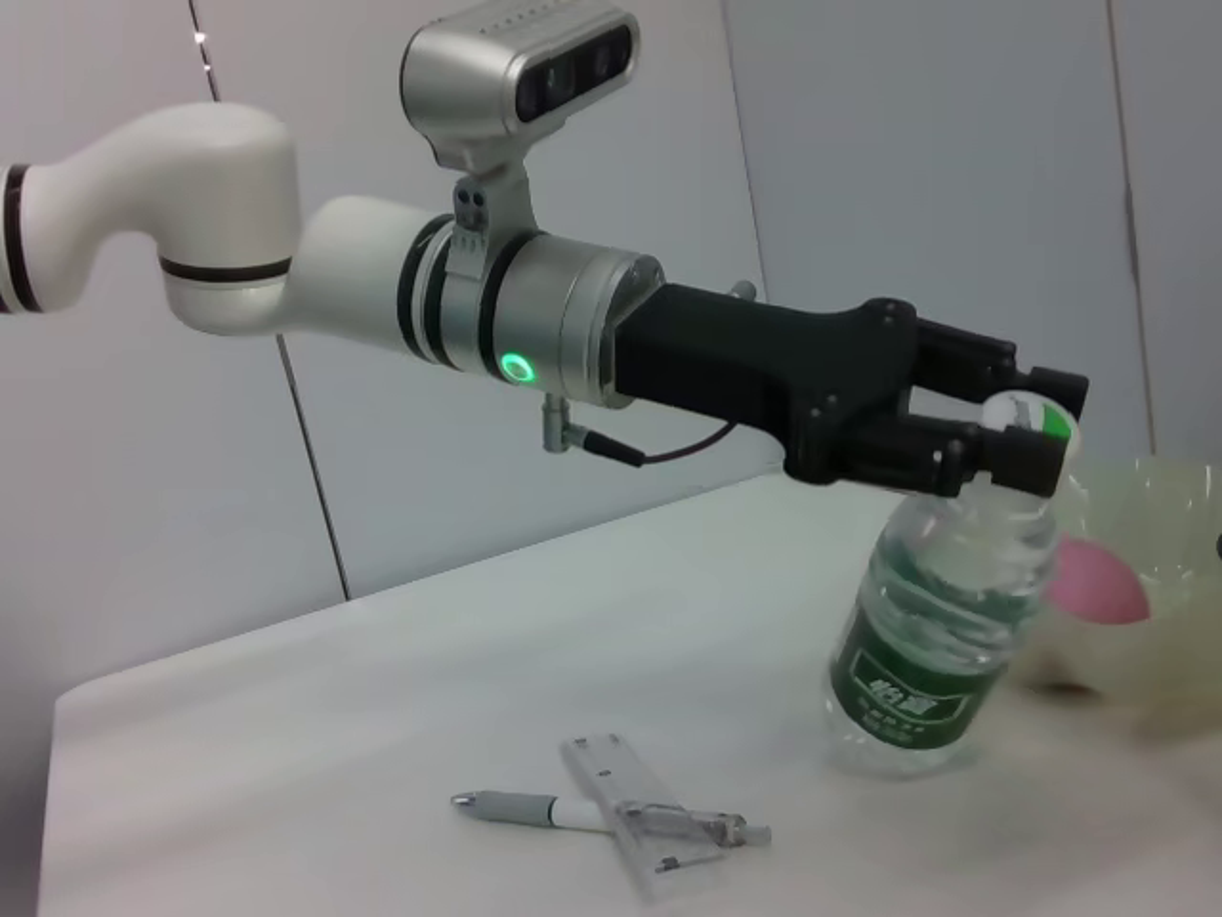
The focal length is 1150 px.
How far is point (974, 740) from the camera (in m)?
0.497
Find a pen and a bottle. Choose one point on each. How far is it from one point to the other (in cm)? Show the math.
Pen: at (531, 810), depth ≈ 49.3 cm
Bottle: at (957, 581), depth ≈ 41.1 cm
Difference across the image ≈ 19.0 cm
Depth difference = 49.3 - 41.1 = 8.2 cm
Straight-line distance = √(difference across the image² + depth difference²) = √(19.0² + 8.2²) = 20.7 cm
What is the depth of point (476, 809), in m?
0.509
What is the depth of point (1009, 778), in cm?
46.0
